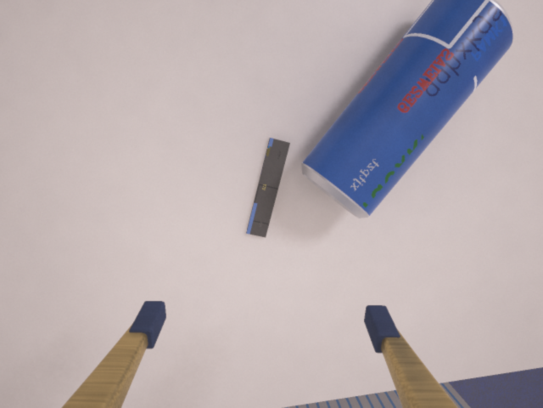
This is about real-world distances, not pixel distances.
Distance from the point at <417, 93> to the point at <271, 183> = 10.3 centimeters
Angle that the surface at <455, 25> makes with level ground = 32°
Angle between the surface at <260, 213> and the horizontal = 0°
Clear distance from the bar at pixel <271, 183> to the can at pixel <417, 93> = 1.3 centimeters
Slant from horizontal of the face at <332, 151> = 54°
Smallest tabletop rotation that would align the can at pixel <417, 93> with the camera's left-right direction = 51°
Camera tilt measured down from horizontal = 76°
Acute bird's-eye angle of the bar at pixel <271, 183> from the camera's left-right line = 76°
